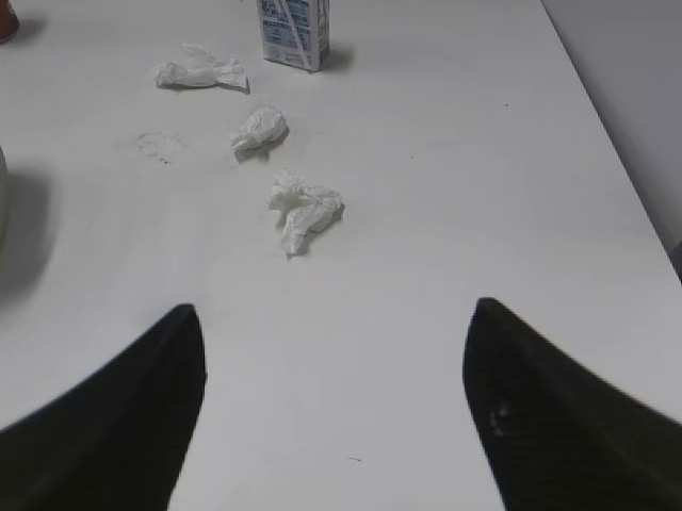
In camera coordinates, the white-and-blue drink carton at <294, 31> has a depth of 51.4 cm.
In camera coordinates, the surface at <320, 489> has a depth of 29.3 cm.
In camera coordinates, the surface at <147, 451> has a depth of 8.8 cm.
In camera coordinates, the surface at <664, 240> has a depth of 44.8 cm.
